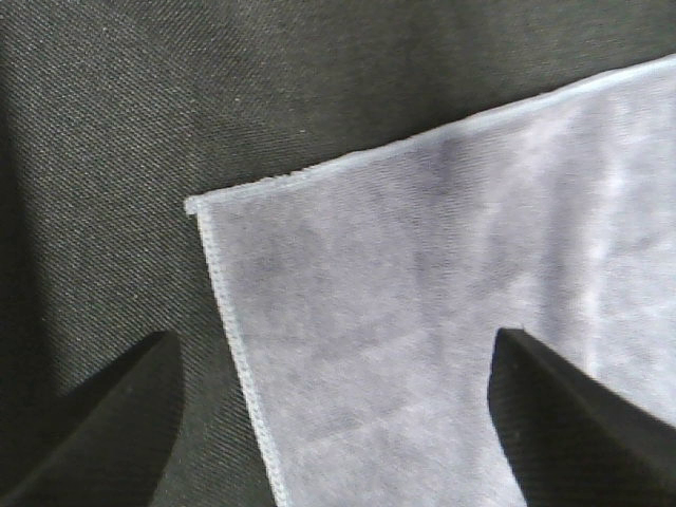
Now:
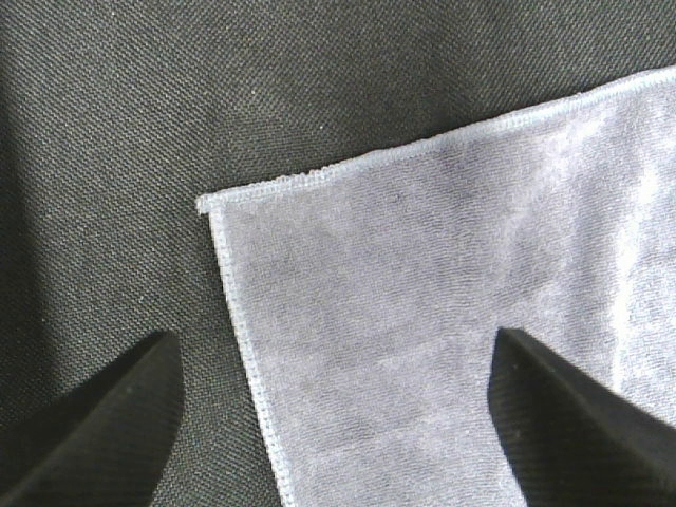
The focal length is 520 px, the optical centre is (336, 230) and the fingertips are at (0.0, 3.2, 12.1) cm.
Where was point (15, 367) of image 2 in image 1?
[16, 364]
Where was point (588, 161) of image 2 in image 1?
[556, 157]
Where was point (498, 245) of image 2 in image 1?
[473, 239]
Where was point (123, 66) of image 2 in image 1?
[114, 77]
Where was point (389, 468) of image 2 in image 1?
[376, 457]
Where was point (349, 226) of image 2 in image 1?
[331, 224]
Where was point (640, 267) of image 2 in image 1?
[609, 258]
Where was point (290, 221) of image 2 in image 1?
[275, 220]
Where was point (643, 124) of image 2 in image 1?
[607, 121]
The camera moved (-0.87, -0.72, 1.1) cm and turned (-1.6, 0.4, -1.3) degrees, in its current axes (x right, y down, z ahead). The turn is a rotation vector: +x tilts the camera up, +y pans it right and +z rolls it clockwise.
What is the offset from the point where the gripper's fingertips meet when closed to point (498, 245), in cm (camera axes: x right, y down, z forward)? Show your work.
Match in image 1: (473, 239)
Lens distortion: small
With the camera's turn undone = (473, 239) rotated by (1.6, -0.4, 1.3) degrees = (469, 228)
Parallax in x = 469 - 498 = -29 px
Pixels from centre = 469 - 336 = 133 px
Depth = (focal length * move right - pixels from centre * move ahead) / parallax = (520 * (-0.87) - 133 * 1.1) / (-29) = (-452.4 - 146.3) / (-29) = -598.7 / (-29) = 20.6 cm
Right of the camera = (x - centre x) * depth / focal length = (498 - 336) * 20.6 / 520 = 6.4 cm
Down from the camera = (y - centre y) * depth / focal length = (245 - 230) * 20.6 / 520 = 0.6 cm
Offset = (right, down, depth) - fingertips = (6.4, 0.6, 20.6) - (0.0, 3.2, 12.1) = (6.4, -2.6, 8.5) cm
Between the fingers? no
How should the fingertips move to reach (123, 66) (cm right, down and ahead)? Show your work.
Match in image 1: (114, 77)
Lens distortion: small, but the shift is too small to rely on once the turn is undone
Depth by eye ~ 21.2 cm
Right of the camera = (x - centre x) * depth / focal length = (123 - 336) * 21.2 / 520 = -8.7 cm
Down from the camera = (y - centre y) * depth / focal length = (66 - 230) * 21.2 / 520 = -6.7 cm
Offset = (right, down, depth) - fingertips = (-8.7, -6.7, 21.2) - (0.0, 3.2, 12.1) = (-8.7, -9.9, 9.1) cm
Between the fingers? no
